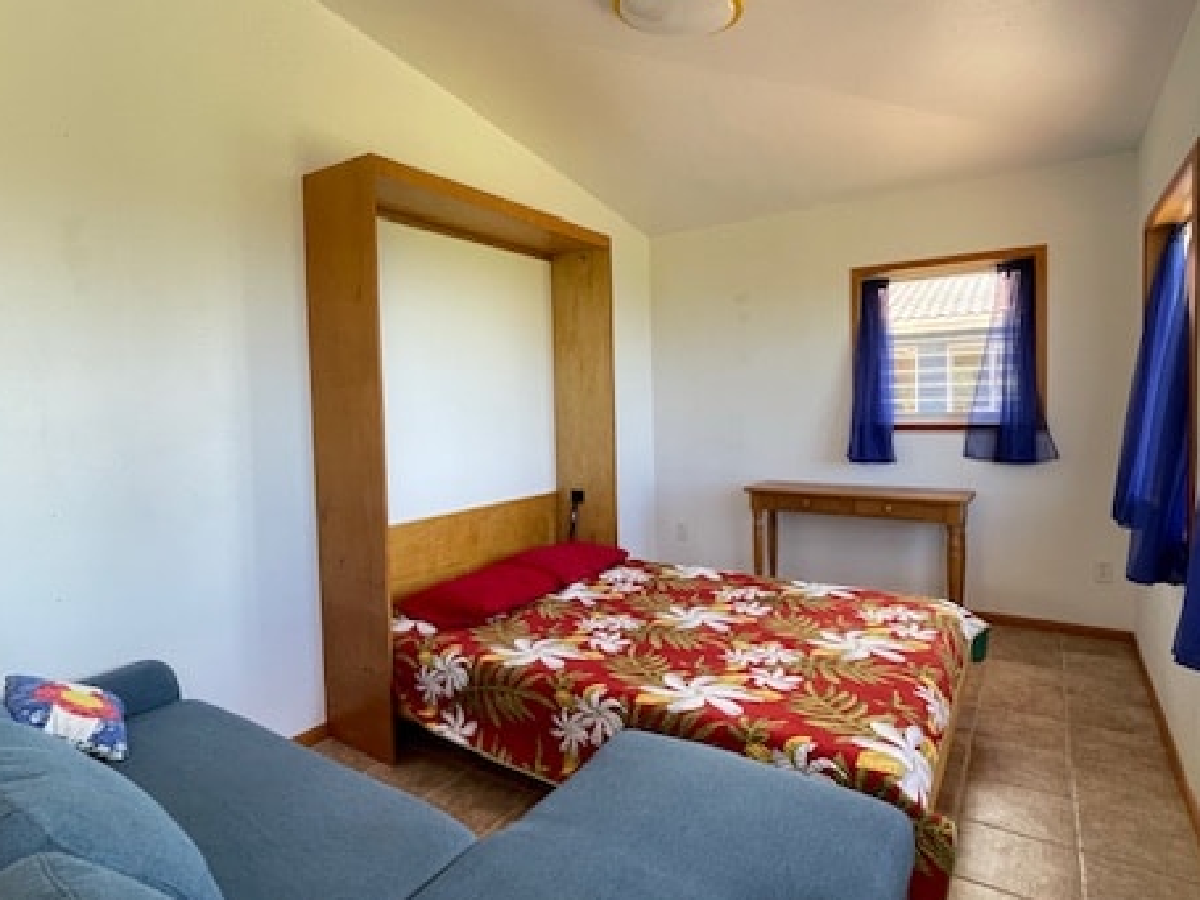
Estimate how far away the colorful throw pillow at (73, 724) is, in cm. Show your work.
Edge pixels: (4, 679), (127, 738)
Real size ≈ 32.5 cm
Size in the image = √((127 - 4)² + (738 - 679)²) = 136 px
Focal length ≈ 710 px
Distance = focal length × real size / size in the image = 710 × 32.5 / 136 = 169.7 cm
